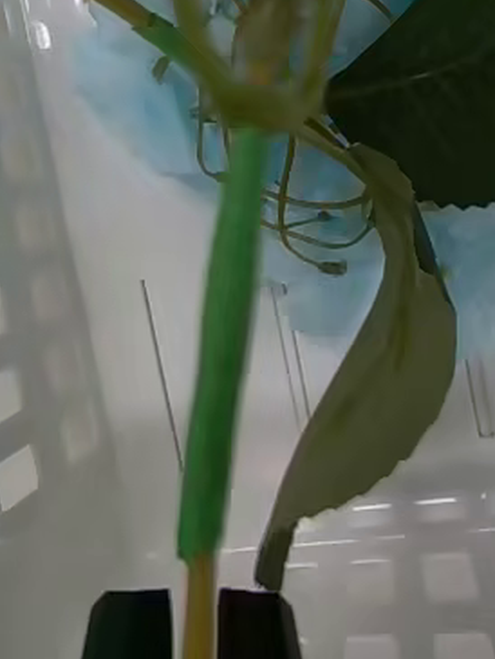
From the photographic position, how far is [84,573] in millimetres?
244

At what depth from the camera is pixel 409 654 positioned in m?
0.210

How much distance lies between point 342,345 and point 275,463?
0.163 ft

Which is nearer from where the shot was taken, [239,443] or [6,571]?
[6,571]

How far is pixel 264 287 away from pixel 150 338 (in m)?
0.047

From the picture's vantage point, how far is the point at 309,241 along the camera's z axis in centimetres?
24.1

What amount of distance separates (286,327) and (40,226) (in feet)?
0.311

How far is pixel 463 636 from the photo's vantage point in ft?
0.696

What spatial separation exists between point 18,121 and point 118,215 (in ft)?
0.160

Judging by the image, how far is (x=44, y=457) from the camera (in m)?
0.232

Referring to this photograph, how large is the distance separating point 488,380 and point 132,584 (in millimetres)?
147

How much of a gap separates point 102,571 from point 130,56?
0.183 m

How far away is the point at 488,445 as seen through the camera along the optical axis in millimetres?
250

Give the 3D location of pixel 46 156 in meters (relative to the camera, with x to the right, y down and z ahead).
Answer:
(-0.075, -0.065, 0.255)

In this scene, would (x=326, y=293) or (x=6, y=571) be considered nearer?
(x=6, y=571)

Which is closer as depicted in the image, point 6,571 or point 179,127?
point 6,571

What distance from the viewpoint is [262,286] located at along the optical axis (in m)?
0.253

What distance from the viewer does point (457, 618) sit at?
8.63 inches

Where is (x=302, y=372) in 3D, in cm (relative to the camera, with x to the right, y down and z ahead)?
(1.9, 1.5, 25.8)

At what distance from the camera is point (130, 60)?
24.5 centimetres

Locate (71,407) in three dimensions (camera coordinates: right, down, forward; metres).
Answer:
(-0.063, 0.027, 0.252)
